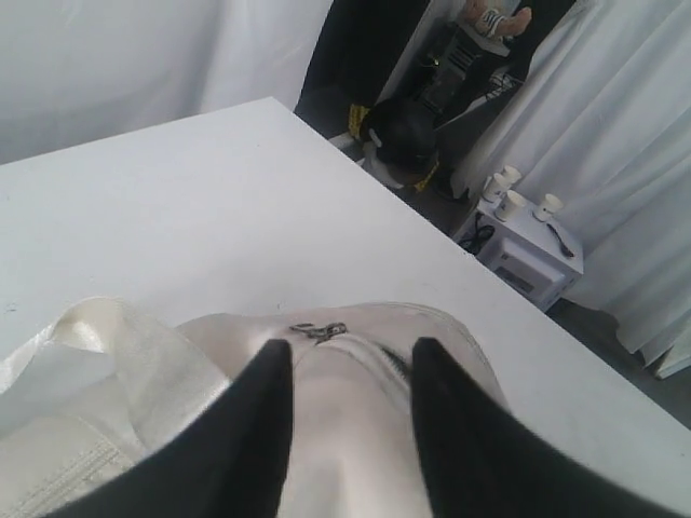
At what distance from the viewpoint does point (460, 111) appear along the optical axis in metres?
2.700

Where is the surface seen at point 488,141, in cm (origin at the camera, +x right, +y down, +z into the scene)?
(58.9, -38.1, 217.7)

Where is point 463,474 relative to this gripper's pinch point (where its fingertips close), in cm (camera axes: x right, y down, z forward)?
(1.5, 0.1, -4.7)

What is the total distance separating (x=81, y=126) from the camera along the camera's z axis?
582 millimetres

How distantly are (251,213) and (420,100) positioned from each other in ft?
6.899

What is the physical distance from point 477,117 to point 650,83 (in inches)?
49.48

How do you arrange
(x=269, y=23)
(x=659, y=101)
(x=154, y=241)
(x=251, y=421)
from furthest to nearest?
1. (x=659, y=101)
2. (x=269, y=23)
3. (x=154, y=241)
4. (x=251, y=421)

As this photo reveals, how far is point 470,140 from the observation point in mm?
2676

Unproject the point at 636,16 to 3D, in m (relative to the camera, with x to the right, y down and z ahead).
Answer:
(0.911, -0.681, 1.675)

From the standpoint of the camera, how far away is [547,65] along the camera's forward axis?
192.6cm

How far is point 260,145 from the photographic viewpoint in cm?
63.7

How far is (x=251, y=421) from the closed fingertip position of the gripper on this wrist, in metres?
0.041

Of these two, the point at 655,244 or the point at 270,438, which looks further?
the point at 655,244

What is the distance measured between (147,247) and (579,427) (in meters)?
0.429

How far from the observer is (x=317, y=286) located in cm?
50.1

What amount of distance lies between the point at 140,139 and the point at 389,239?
286 millimetres

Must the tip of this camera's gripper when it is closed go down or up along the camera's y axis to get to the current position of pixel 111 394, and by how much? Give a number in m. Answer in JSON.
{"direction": "down", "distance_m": 0.059}

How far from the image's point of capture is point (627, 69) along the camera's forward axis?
5.677ft

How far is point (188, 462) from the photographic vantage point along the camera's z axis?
0.072 metres

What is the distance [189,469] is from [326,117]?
215.9cm

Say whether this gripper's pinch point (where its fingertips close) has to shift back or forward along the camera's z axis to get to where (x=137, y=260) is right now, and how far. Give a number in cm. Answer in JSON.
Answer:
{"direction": "forward", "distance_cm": 31.9}

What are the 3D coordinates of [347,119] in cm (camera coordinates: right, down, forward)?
(1.2, -48.5, 222.3)

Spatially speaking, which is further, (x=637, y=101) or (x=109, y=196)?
(x=637, y=101)

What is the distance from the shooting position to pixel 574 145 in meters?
1.896

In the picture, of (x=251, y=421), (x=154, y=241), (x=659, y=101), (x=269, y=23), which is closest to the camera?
(x=251, y=421)

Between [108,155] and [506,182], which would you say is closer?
[108,155]

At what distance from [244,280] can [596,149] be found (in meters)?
1.713
